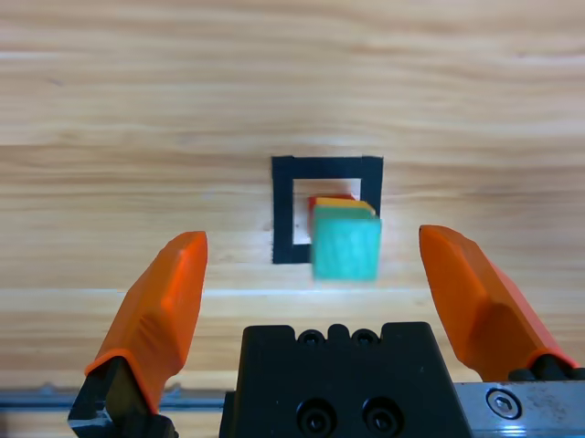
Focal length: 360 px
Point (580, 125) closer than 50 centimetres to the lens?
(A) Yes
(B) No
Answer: (A)
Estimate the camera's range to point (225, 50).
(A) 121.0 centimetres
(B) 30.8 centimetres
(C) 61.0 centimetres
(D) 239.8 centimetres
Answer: (B)
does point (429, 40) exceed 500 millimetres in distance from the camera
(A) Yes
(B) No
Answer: (B)
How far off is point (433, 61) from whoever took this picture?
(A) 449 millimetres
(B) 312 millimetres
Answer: (B)
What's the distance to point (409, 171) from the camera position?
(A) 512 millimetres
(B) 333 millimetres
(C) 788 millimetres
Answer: (B)
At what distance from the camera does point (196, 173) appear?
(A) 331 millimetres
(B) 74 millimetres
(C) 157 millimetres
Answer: (A)
